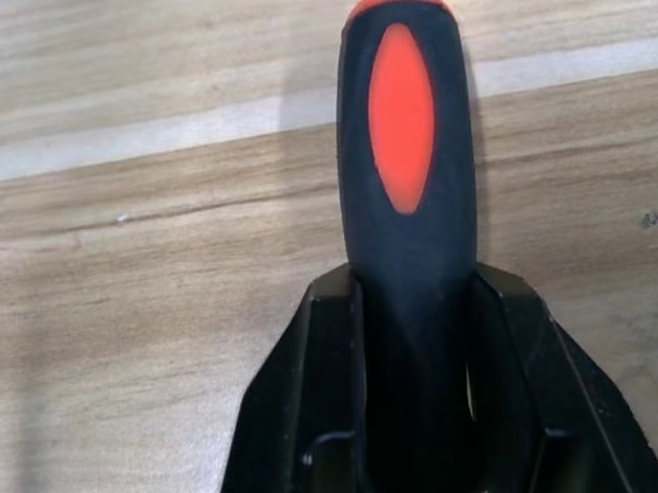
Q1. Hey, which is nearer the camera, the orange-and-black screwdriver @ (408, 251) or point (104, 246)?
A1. Should be the orange-and-black screwdriver @ (408, 251).

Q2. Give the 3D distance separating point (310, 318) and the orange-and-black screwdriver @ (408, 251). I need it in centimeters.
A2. Around 2.2 centimeters, point to point.

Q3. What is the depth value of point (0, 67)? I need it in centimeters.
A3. Looks like 15.7 centimeters.

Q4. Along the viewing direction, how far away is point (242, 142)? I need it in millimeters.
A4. About 135 millimeters.

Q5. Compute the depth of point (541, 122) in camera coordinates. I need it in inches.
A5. 4.8 inches, roughly.

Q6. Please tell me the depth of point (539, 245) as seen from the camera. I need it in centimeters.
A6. That's 11.5 centimeters.

